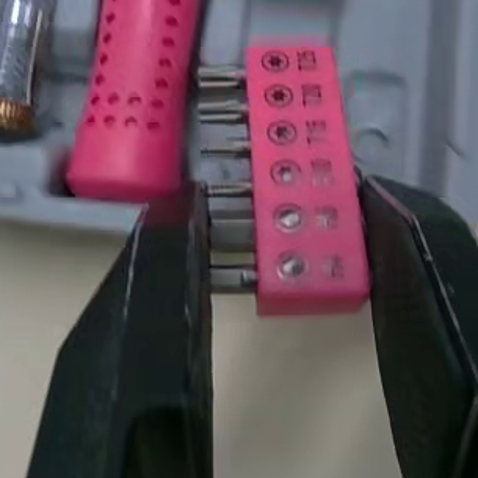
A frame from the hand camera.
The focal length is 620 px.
- width of the pink bit holder: 1.7 centimetres
